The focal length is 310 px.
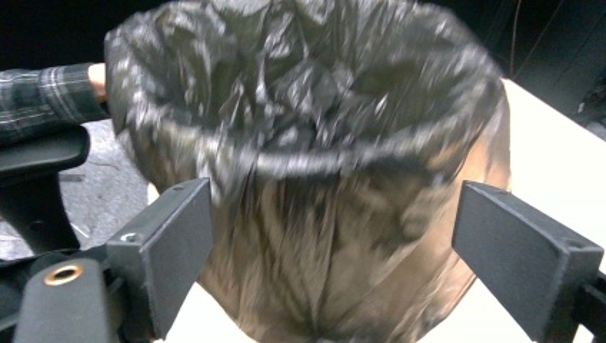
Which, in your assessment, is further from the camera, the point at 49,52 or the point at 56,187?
the point at 49,52

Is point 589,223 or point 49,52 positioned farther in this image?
point 49,52

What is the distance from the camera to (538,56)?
1.379m

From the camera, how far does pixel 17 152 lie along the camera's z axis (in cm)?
40.4

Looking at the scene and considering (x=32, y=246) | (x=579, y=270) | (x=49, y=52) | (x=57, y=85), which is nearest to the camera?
(x=579, y=270)

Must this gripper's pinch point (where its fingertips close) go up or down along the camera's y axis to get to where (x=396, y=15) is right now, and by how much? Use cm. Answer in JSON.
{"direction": "up", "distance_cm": 12.9}

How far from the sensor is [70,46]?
999mm

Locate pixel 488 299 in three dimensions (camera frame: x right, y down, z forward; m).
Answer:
(0.168, 0.116, 0.278)

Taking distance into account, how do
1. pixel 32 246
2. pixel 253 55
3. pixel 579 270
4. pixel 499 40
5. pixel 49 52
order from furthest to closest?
pixel 499 40 → pixel 49 52 → pixel 32 246 → pixel 253 55 → pixel 579 270

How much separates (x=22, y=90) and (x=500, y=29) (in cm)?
167.4

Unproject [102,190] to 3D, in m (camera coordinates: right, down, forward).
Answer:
(-0.807, 0.079, 1.244)

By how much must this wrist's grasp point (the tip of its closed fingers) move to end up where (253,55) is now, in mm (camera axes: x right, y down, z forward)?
(-50, -105, 149)

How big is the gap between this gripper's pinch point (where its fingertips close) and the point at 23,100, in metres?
0.433

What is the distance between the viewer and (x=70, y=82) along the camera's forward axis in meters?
0.370

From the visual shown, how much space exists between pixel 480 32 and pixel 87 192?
1.836m

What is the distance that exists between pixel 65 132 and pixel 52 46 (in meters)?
0.802

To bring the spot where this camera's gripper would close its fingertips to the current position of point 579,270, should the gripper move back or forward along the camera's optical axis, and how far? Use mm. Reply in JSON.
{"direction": "back", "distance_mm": 51}

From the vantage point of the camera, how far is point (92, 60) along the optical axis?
1.044m

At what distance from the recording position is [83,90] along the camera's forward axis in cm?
37.3

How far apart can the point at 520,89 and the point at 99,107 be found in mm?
623

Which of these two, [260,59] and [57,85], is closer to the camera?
[260,59]

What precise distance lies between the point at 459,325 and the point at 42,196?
0.560 meters

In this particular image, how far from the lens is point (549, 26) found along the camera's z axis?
129.7 cm

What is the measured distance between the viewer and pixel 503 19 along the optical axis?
134.7 centimetres

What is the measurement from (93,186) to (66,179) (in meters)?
0.137

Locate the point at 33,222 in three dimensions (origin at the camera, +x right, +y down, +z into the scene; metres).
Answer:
(-0.411, 0.078, 0.472)

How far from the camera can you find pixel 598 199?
0.350 m
